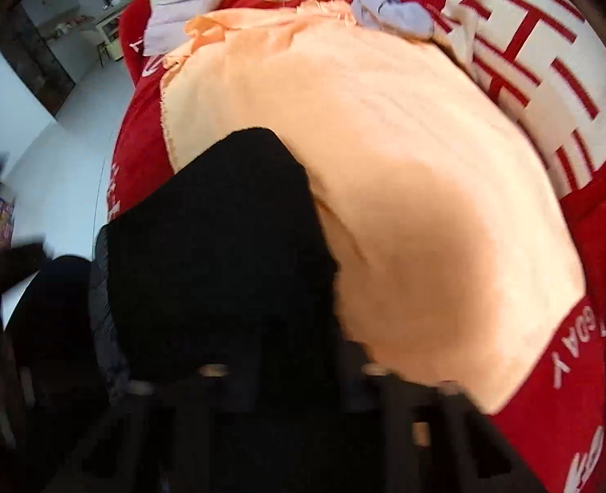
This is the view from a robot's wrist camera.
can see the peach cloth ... Yes.
